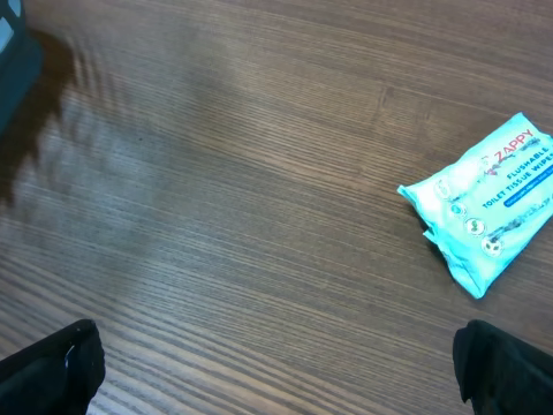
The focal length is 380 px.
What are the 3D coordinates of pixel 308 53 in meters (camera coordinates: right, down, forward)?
(0.027, -0.128, 0.312)

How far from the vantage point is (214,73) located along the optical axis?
30.6 centimetres

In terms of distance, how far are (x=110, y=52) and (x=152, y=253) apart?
177mm

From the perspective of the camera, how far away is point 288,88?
0.30 metres

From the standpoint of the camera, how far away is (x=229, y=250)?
261 mm

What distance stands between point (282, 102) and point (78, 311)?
210mm

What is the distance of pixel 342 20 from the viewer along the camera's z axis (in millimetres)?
322

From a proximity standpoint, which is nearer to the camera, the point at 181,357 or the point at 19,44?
the point at 181,357

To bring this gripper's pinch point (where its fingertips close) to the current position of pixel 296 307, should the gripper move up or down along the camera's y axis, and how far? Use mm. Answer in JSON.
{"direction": "down", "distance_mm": 32}

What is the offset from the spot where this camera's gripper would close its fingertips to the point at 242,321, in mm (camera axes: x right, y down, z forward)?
(-23, 41, 151)

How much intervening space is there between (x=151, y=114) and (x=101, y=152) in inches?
1.86

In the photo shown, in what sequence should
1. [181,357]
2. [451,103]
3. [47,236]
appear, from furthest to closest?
[451,103]
[47,236]
[181,357]

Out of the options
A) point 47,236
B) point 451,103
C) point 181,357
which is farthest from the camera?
point 451,103

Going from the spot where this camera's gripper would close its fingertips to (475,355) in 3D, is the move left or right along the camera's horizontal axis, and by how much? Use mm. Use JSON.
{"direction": "right", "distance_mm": 49}

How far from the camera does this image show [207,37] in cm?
31.7

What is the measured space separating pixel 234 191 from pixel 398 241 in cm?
12.2

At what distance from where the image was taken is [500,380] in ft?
0.26

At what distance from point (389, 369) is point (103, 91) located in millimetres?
296

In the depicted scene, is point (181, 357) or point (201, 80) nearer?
point (181, 357)

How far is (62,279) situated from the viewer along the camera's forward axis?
256 mm

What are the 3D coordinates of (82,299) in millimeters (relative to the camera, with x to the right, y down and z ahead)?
(-130, 61, 252)

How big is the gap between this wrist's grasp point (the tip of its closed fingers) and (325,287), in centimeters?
16.2

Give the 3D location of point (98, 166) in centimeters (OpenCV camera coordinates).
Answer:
(-13.3, -3.1, 28.1)

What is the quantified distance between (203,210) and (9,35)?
7.00 inches

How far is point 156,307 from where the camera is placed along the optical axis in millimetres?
250

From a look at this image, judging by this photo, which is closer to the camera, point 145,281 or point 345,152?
point 145,281

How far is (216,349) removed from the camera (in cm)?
24.1
